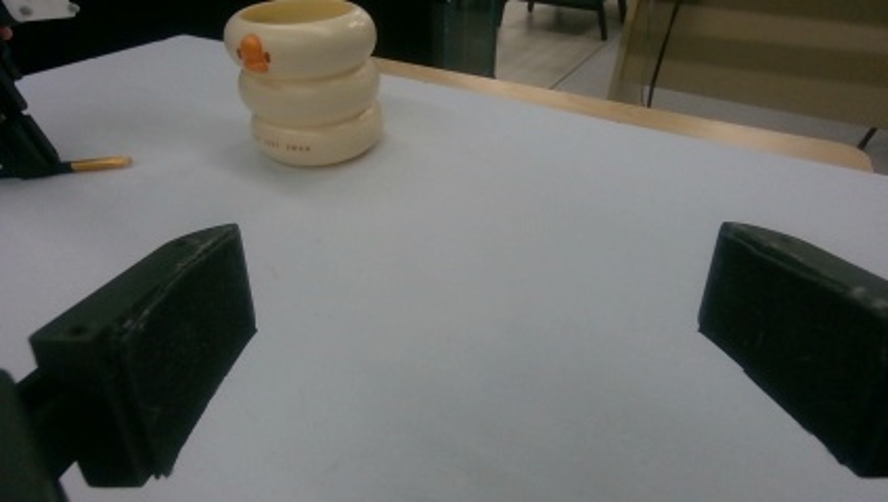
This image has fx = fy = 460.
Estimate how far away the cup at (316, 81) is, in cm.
31.9
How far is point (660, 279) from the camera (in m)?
0.24
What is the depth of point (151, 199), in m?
0.31
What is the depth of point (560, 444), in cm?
17.4
